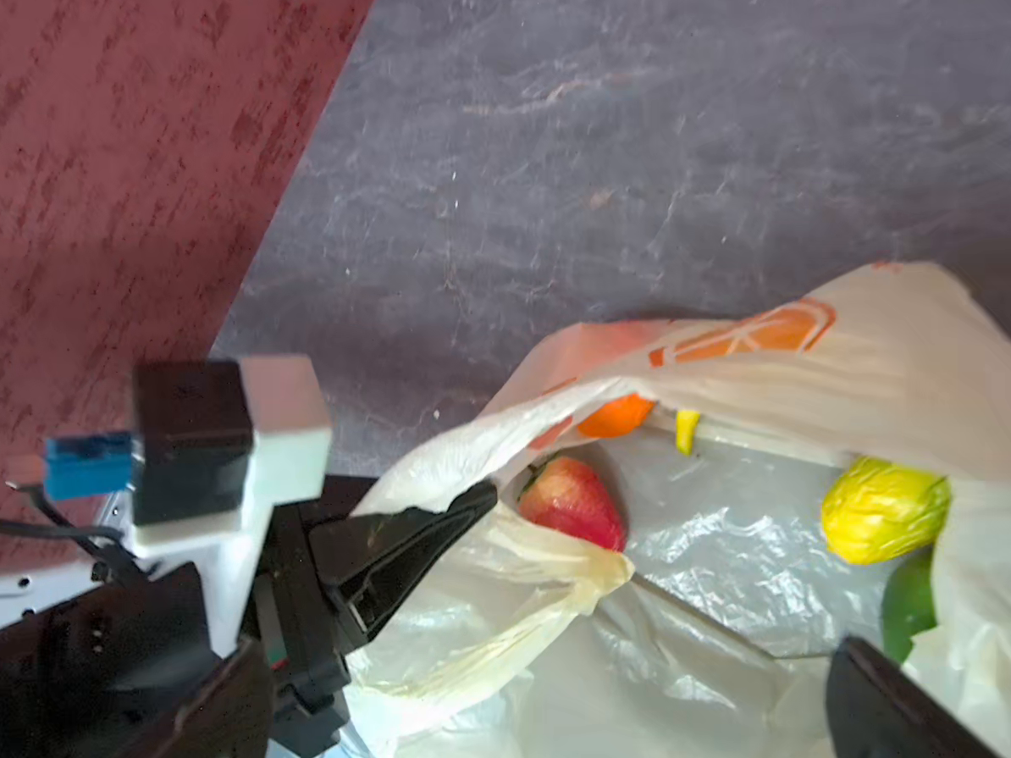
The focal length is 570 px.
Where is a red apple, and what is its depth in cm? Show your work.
Position in the image: (565, 500)
Edges: (531, 483), (619, 514)
Apparent size = √((619 - 531)² + (514 - 483)²) = 93 px
Physical size ≈ 5.9 cm
Depth = focal length · physical size / apparent size = 570 · 5.9 / 93 = 36.2 cm
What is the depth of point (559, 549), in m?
0.27
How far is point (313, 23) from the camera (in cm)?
68.2
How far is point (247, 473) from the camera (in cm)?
14.2
